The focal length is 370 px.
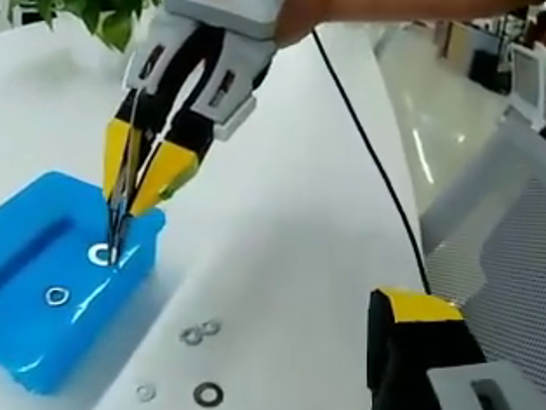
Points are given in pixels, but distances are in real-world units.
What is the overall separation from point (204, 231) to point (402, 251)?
20.6cm

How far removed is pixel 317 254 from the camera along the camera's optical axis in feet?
1.142

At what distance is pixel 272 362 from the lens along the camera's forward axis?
9.84 inches

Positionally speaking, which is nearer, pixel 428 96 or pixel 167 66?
pixel 167 66

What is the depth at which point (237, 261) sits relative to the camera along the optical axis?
1.063 feet

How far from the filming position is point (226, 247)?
0.334 m

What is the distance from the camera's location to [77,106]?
1.649 ft

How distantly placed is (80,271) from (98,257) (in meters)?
0.021

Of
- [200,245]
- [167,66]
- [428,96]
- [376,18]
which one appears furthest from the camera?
[428,96]

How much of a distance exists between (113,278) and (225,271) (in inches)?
4.22

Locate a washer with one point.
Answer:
(105, 256)

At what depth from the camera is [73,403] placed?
0.185 metres

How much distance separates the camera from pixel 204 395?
0.715 ft

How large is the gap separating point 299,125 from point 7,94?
20.08 inches

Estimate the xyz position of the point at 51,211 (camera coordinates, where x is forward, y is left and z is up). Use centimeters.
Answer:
(28.8, 19.6, -1.2)

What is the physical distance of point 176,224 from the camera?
34.5 cm

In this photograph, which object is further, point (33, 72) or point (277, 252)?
point (33, 72)

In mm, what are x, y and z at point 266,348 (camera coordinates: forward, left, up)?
(259, -1, -106)
